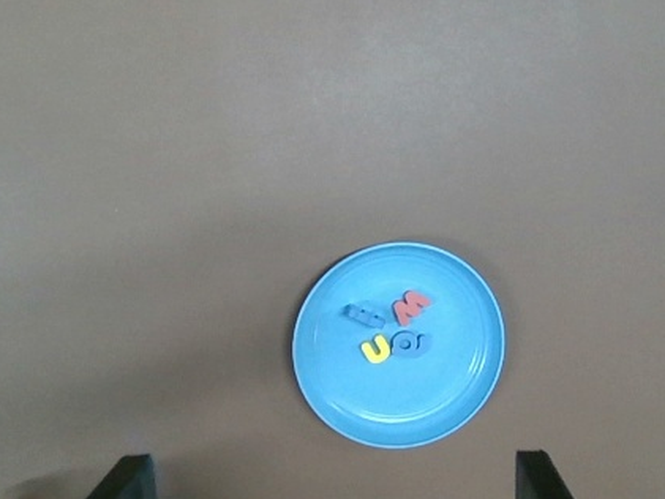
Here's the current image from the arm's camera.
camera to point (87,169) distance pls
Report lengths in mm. 553 mm
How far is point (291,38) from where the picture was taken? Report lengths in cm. 53.9 cm
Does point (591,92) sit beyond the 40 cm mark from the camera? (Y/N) Y
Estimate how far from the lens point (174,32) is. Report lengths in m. 0.535 m
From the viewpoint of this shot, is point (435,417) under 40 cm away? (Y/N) N
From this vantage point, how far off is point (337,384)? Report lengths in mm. 585 mm
